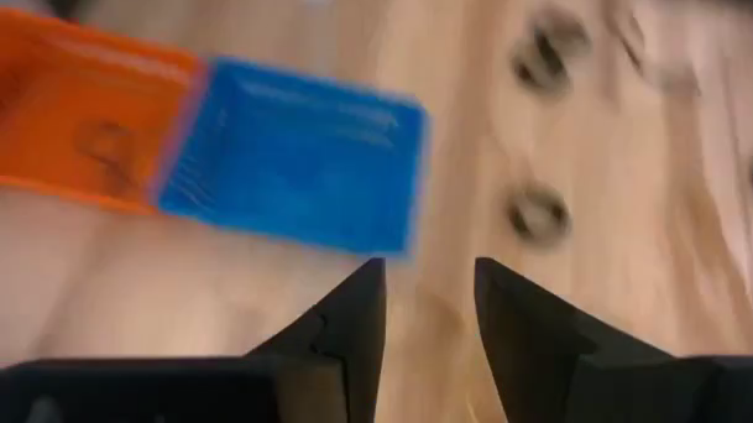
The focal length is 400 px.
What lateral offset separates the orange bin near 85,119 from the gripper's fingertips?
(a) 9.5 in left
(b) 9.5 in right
a
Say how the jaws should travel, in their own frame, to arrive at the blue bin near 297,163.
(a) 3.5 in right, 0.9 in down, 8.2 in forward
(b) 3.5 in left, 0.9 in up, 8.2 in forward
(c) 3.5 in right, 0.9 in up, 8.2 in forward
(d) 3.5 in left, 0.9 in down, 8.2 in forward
d
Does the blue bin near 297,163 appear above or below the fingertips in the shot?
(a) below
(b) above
b
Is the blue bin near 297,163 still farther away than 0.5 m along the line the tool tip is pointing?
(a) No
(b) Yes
a
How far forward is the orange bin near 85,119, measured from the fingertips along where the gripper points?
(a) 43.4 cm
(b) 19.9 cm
b
